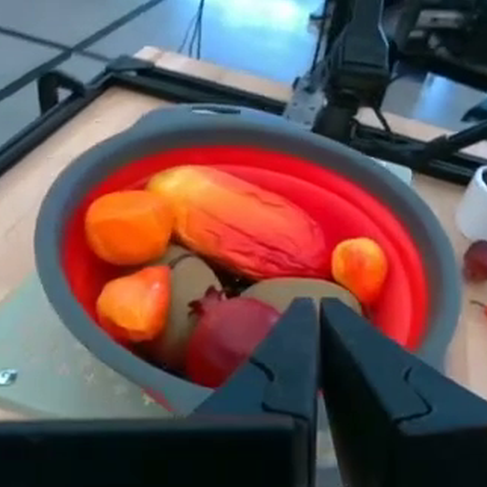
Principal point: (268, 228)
Operator: Estimate where the kiwi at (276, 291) is relative to the camera in 3D, returning x, y, z in centimeters with axes x right, y down, z forward.
Robot: [0.4, 3.2, 25.2]
